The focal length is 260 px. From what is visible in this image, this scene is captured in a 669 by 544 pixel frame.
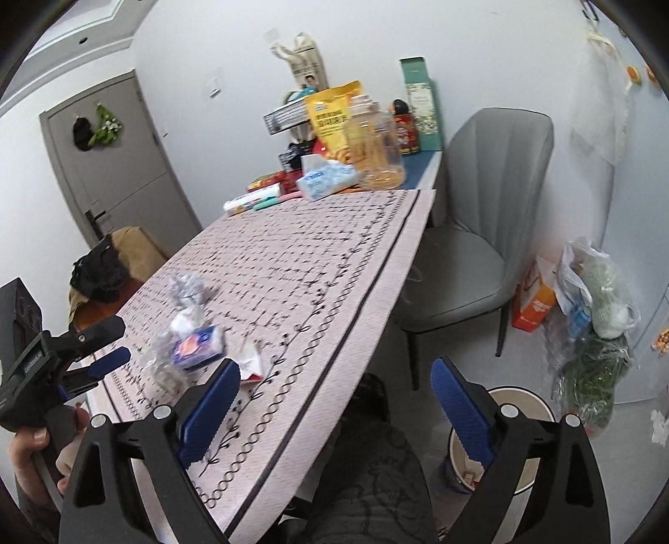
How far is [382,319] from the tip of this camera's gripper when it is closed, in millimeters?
154

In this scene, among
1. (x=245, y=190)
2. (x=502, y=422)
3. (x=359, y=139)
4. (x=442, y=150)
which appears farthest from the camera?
(x=245, y=190)

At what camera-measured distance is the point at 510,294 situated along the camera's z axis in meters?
0.609

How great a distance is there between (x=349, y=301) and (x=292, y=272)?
12.4cm

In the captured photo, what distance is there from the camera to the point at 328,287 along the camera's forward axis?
338 mm

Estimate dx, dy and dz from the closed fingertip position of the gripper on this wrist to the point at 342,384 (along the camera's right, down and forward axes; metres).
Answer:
(0.006, 0.054, 0.100)

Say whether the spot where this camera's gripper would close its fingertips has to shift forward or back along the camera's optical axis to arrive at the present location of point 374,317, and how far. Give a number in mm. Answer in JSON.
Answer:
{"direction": "forward", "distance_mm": 149}

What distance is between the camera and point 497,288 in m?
0.610

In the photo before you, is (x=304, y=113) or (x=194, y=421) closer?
(x=194, y=421)

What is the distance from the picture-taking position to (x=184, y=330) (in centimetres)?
31.4

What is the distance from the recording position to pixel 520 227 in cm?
48.5

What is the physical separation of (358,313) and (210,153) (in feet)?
5.226

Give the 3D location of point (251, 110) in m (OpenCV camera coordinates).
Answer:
(-0.421, -0.897, 1.032)

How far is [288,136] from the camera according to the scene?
107.7cm

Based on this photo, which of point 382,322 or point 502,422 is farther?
point 382,322

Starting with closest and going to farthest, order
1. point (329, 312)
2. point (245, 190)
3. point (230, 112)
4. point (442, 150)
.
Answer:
point (329, 312)
point (442, 150)
point (230, 112)
point (245, 190)

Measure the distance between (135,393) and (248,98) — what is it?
132.8 centimetres

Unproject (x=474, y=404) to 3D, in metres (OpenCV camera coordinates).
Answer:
(0.047, 0.039, 0.071)

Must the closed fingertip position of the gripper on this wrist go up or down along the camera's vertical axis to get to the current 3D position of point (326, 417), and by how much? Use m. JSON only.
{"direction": "down", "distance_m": 0.079}

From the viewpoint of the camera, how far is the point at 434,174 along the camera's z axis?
57.7 centimetres

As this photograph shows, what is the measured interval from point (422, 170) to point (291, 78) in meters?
0.780

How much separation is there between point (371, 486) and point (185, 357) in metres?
0.275

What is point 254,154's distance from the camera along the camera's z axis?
1225mm

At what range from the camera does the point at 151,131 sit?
1347mm

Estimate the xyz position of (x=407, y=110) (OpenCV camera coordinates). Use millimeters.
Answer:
(238, -578, 673)

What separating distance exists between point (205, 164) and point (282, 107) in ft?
2.956

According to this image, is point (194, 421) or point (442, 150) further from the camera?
point (442, 150)
